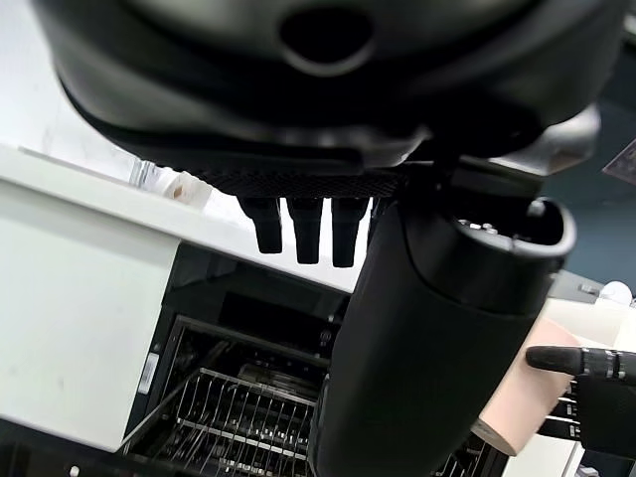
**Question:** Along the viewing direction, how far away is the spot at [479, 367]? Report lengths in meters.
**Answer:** 0.071

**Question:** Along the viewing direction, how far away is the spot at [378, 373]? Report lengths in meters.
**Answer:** 0.076

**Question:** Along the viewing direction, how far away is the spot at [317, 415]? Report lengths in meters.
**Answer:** 0.110

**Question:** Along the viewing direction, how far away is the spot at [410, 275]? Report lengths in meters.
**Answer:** 0.066

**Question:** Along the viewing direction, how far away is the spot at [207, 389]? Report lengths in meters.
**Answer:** 0.483

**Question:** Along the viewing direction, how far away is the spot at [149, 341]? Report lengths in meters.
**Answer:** 0.445

